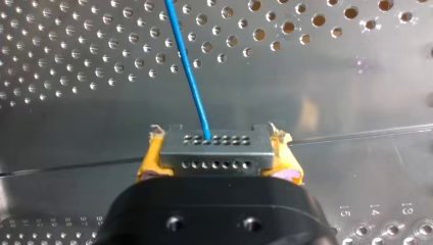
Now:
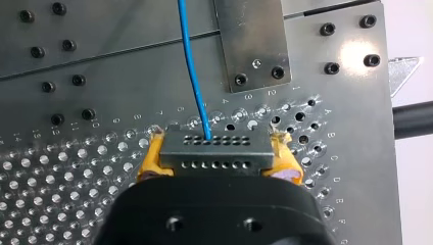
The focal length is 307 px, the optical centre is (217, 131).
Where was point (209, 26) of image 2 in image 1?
out of view
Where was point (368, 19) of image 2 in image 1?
out of view
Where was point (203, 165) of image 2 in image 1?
moved
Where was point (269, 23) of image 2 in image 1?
out of view
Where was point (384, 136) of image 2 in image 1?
out of view
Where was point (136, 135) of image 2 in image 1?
out of view
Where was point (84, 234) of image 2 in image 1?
out of view
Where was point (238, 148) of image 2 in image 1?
moved
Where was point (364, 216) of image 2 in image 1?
out of view
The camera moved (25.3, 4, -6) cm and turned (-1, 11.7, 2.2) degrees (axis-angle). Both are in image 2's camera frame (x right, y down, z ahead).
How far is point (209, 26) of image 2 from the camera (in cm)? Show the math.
Match in image 1: out of view, so can't triangulate
Estimated depth ≈ 25.4 cm
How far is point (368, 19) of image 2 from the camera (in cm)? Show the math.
Match in image 1: out of view, so can't triangulate
Estimated depth ≈ 24.2 cm
